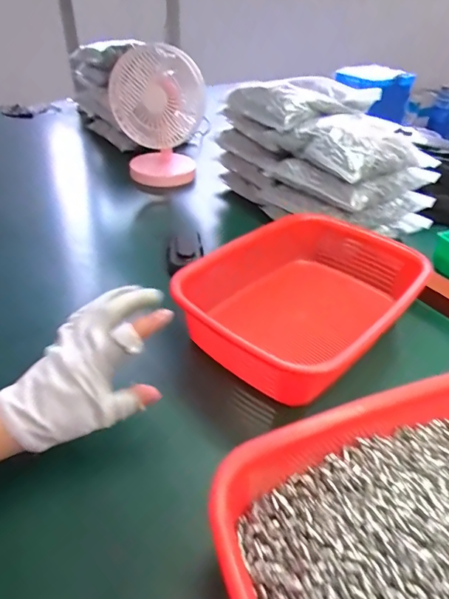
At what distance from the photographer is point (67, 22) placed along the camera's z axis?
4.022ft

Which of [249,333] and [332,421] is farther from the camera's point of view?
[249,333]

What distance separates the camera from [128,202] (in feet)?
3.668

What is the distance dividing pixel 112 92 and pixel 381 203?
1.777 feet

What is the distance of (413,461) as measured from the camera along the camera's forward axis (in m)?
0.316

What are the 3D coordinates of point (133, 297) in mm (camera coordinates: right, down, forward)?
(-80, -2, 363)

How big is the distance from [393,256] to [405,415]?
0.866 feet

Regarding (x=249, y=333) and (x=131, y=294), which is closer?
(x=131, y=294)

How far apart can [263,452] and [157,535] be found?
0.584ft

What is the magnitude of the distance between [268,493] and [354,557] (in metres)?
0.072

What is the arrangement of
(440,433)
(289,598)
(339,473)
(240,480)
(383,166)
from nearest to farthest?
(289,598) < (240,480) < (339,473) < (440,433) < (383,166)

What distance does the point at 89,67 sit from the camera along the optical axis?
1117mm

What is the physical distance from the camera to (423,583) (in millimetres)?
249

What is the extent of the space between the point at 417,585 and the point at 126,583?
0.831 ft

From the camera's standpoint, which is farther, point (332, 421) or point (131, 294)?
point (131, 294)

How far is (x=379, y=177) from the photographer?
59.0 centimetres

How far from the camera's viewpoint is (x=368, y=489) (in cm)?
29.5

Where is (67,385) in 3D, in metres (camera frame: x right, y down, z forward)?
(-0.123, 0.067, 0.324)

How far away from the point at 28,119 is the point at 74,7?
0.353 metres

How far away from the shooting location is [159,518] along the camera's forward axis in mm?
393

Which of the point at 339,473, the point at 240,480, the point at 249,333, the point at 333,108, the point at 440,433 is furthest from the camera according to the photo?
the point at 333,108

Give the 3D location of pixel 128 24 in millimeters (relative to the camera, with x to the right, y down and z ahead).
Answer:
(-315, -907, 1366)

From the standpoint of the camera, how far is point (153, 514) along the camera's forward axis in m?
0.392
